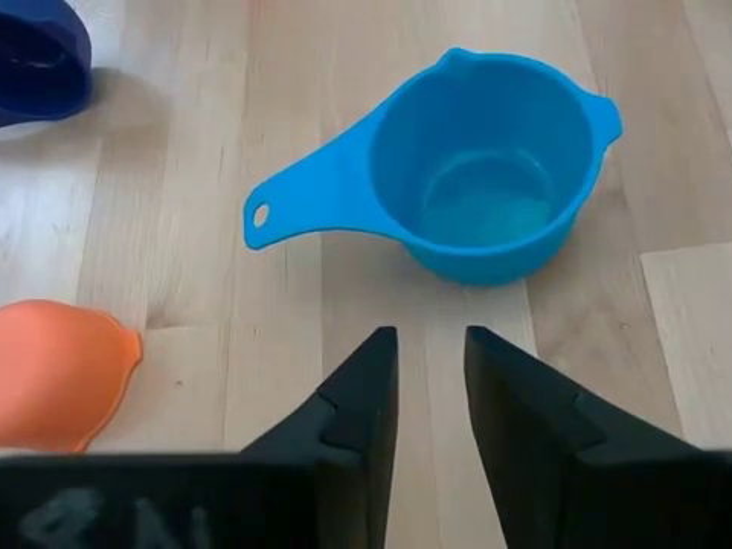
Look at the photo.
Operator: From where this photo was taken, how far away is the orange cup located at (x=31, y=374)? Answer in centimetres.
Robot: about 21.1 cm
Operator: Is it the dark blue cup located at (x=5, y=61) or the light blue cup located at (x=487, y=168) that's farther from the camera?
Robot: the dark blue cup
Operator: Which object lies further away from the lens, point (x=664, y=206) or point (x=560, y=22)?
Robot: point (x=560, y=22)
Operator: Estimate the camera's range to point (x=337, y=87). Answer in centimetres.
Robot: about 27.3 cm
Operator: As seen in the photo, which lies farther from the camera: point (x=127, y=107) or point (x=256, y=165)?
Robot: point (x=127, y=107)
